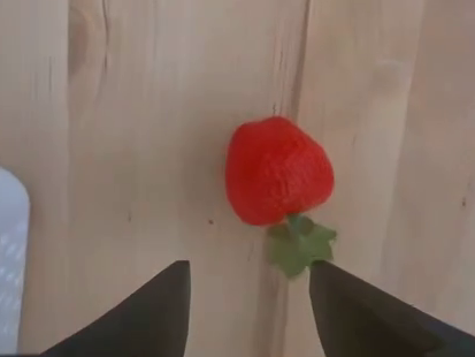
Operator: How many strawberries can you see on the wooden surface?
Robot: One
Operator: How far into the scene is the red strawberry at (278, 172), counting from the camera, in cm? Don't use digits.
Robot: thirteen centimetres
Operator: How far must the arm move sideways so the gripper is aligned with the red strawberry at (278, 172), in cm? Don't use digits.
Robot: one centimetre right
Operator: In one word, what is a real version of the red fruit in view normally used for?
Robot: Eating
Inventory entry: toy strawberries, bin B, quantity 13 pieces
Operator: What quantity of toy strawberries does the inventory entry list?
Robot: 13 pieces
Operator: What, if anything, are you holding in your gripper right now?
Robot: My gripper isn't holding anything; its fingers are open and empty.
